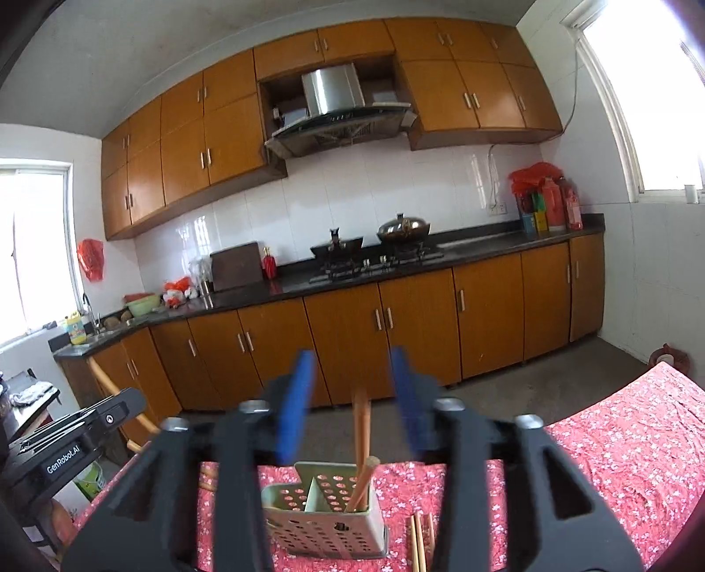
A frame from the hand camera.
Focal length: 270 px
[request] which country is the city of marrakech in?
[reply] marrakech is in morocco.
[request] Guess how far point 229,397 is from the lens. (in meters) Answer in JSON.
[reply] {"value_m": 1.46}
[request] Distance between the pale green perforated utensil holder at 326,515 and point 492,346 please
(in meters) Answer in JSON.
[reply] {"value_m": 1.40}
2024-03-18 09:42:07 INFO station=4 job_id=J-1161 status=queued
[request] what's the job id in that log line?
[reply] J-1161
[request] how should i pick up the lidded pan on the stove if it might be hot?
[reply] use oven mitts and keep it level
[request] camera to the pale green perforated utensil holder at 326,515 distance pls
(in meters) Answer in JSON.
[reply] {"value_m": 0.16}
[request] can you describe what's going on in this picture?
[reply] it's a kitchen with brown wooden cabinets above and below a dark countertop, and a range hood over a gas stove. in front there's a table with a red floral cloth, holding a perforated utensil holder and some thin wooden sticks. dark gripper fingers with blue tips reach in from the bottom, and bright windows light the room from both sides.
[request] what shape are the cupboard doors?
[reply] they're rectangular.
